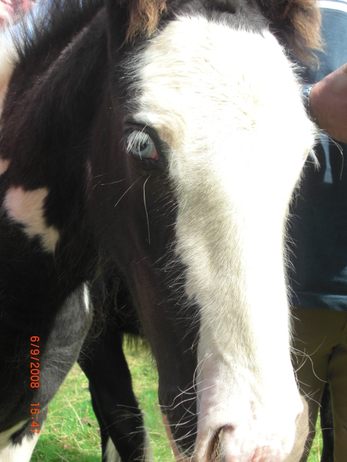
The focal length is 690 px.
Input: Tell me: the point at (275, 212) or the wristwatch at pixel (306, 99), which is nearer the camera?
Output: point at (275, 212)
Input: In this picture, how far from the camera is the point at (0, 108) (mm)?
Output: 1102
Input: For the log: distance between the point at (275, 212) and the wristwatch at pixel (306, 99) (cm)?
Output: 27.0
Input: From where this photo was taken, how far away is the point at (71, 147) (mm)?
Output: 1005
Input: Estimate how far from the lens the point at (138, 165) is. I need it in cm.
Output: 85.7
